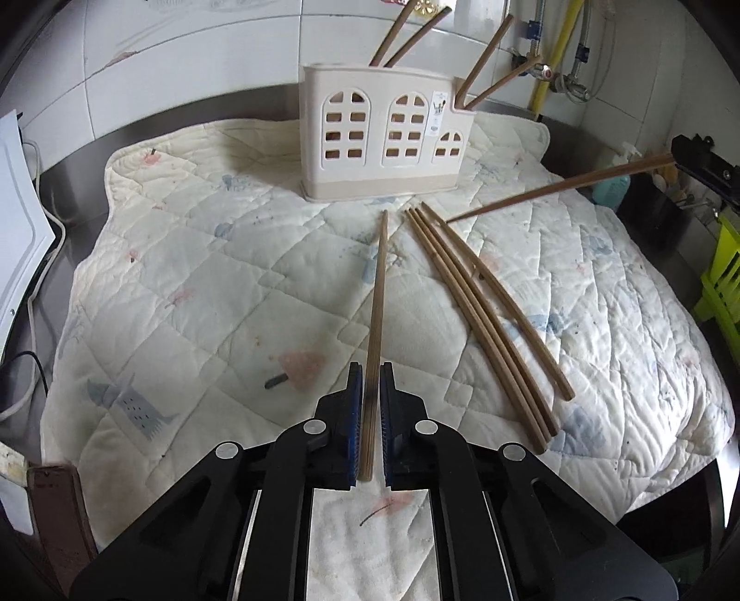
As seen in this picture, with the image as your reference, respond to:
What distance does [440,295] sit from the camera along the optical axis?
20.8cm

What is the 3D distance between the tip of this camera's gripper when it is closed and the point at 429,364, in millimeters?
54

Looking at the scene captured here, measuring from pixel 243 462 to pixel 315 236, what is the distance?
20.3cm

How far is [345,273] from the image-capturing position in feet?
0.701

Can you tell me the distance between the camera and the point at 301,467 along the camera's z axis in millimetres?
62

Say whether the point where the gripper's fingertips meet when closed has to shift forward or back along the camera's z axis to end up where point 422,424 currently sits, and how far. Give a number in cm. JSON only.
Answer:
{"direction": "back", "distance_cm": 5.1}

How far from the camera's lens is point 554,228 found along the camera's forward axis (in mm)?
304

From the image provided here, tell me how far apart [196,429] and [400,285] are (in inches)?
6.65

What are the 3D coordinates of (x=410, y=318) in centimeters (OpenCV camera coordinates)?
(2.5, 1.4, 19.2)

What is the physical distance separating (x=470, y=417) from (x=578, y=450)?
0.086 meters

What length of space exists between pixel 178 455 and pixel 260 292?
125 millimetres

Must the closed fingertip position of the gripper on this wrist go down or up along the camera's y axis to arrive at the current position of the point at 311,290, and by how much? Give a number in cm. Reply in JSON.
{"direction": "up", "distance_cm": 4.1}

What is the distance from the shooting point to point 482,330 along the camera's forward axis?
0.184 metres

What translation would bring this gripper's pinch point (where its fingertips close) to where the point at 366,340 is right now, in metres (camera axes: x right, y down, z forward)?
(-0.004, -0.009, 0.048)

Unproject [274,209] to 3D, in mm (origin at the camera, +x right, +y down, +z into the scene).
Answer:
(-100, -90, 266)

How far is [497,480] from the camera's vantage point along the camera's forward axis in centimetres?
6.2

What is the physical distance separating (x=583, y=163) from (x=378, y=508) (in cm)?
77.8

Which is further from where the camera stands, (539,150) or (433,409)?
(539,150)

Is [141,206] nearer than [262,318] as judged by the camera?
No

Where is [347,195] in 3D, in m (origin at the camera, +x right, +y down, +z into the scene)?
(-0.027, -0.109, 0.286)

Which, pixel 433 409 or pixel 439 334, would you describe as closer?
pixel 433 409

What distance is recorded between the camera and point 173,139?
26.2cm

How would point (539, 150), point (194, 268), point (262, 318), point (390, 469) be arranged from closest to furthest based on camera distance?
point (390, 469) → point (262, 318) → point (194, 268) → point (539, 150)

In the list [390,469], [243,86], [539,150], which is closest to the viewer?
[390,469]

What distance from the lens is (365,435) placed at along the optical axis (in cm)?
11.4

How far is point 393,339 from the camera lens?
0.593 ft

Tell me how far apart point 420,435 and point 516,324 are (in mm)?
154
